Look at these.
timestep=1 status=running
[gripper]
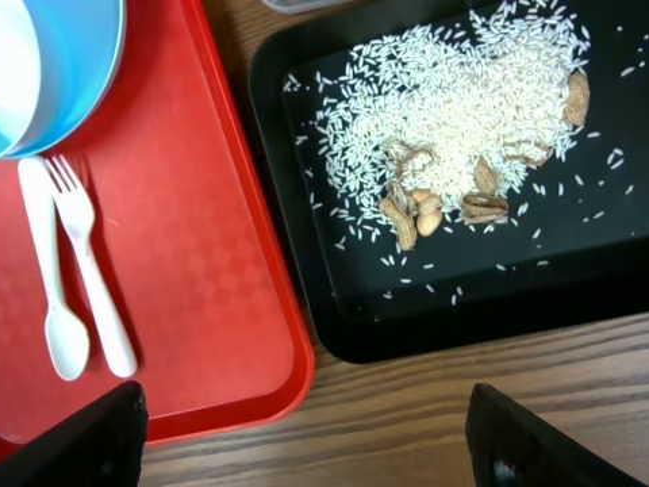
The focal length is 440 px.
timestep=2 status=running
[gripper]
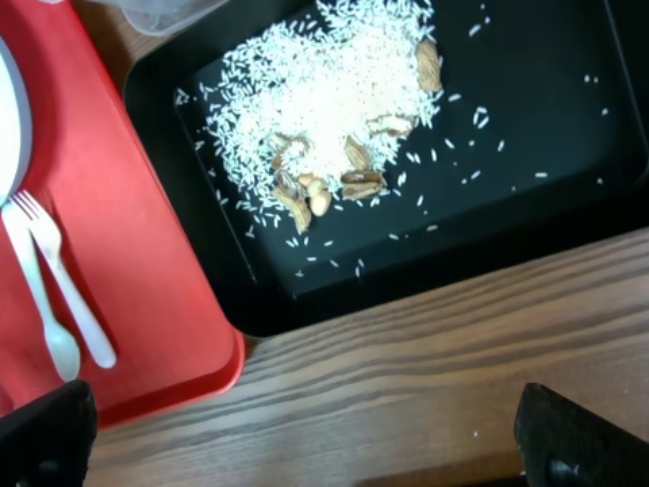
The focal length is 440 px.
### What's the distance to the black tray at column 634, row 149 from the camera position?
23.9 cm.

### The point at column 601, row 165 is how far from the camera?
24.5 cm.

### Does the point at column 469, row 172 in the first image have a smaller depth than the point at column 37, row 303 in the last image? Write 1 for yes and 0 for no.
1

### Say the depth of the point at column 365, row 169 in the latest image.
27.0 cm.

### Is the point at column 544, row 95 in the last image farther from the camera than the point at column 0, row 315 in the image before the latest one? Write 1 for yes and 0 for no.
0

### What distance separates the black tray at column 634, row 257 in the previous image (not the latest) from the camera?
26.2 cm.

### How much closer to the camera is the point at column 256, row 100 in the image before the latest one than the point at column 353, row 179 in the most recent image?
4.0 cm.

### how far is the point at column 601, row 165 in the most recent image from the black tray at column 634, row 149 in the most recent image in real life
1.7 cm.

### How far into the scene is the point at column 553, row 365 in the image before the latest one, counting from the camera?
28.4 cm.

